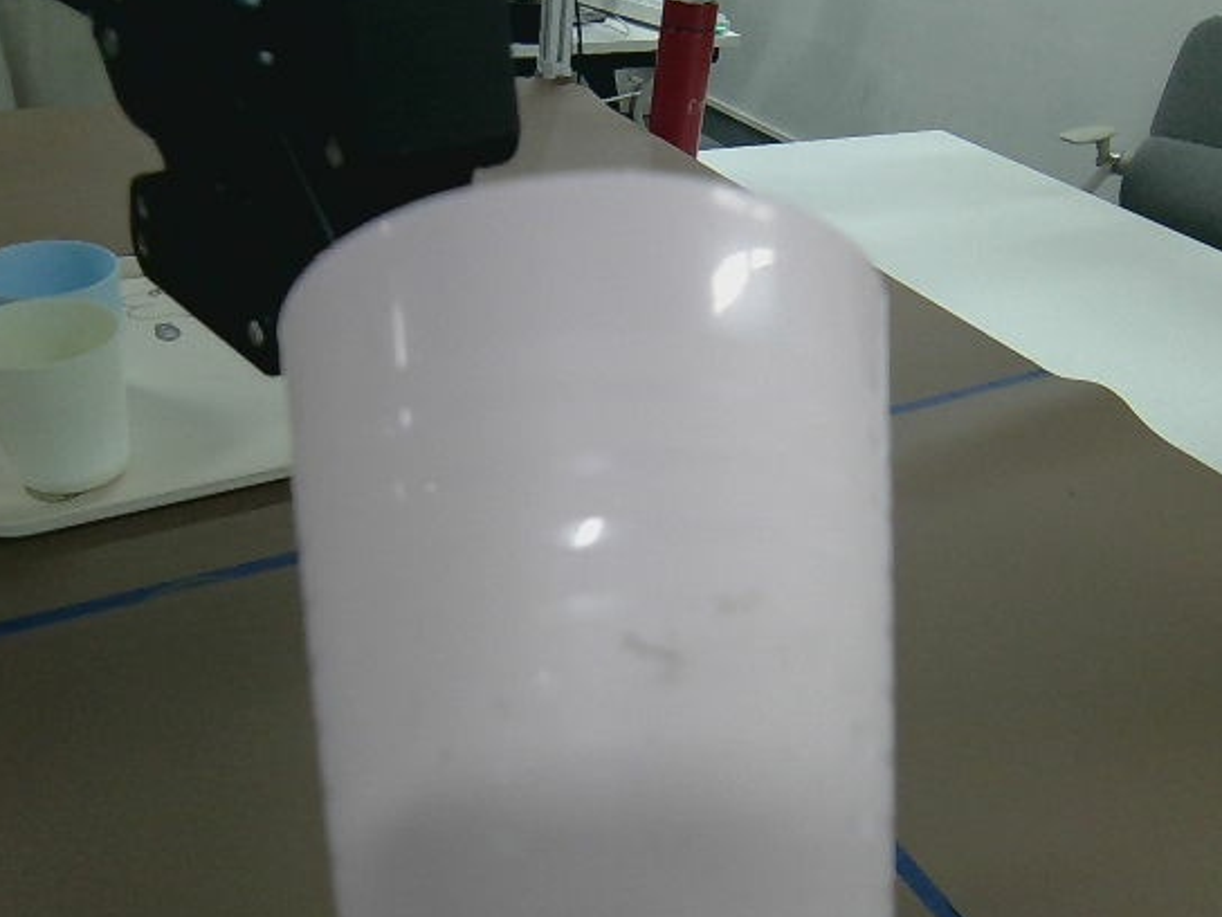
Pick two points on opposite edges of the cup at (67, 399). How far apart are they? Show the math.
Actual size ≈ 10.0 cm
Opposite edges: (22, 302), (106, 481)
Apparent size = √((106 - 22)² + (481 - 302)²) = 198 px
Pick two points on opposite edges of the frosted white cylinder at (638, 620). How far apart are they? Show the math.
Actual size ≈ 7.3 cm
Opposite edges: (307, 627), (891, 616)
Apparent size = √((891 - 307)² + (627 - 616)²) = 584 px
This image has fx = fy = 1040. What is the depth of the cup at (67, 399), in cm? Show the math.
Distance = focal length · actual size / apparent size = 1040 · 10.0 / 198 = 52.5 cm
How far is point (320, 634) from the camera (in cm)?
13.0
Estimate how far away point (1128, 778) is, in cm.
45.9
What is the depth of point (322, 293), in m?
0.126
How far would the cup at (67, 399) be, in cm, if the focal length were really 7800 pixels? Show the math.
Distance = focal length · actual size / apparent size = 7800 · 10.0 / 198 = 393.9 cm
